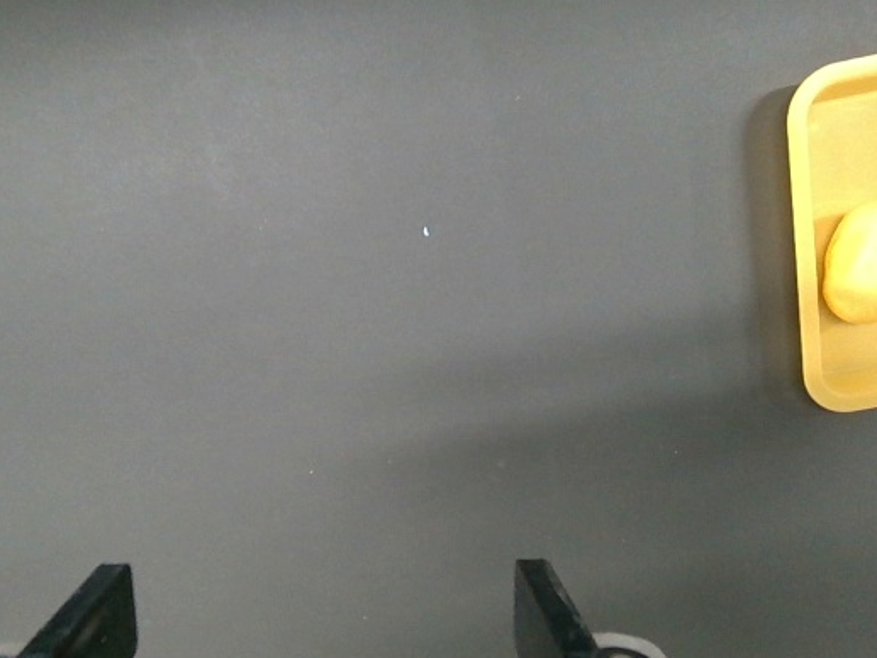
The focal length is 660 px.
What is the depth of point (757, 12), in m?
0.487
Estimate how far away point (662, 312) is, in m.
0.532
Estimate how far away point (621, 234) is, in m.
0.520
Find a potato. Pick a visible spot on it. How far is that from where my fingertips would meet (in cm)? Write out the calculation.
Where the fingertips would meet: pixel (327, 605), depth ~ 16.4 cm
Potato: pixel (865, 265), depth ~ 47.8 cm
Ahead = object depth - fingertip depth = 47.8 - 16.4 = 31.4 cm
Right of the fingertips ~ 37.6 cm
Down from the fingertips ~ -12.9 cm
Total distance = sqrt(ahead**2 + right**2 + down**2) = sqrt(31.4**2 + 37.6**2 + (-12.9)**2) = 50.7 cm
